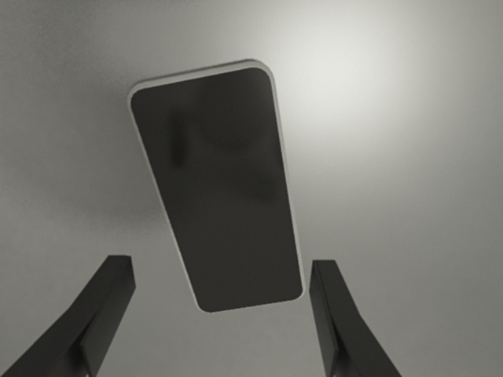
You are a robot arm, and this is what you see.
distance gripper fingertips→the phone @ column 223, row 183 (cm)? around 6.1 centimeters
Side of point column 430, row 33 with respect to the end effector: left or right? right
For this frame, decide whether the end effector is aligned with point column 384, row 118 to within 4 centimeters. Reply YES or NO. NO
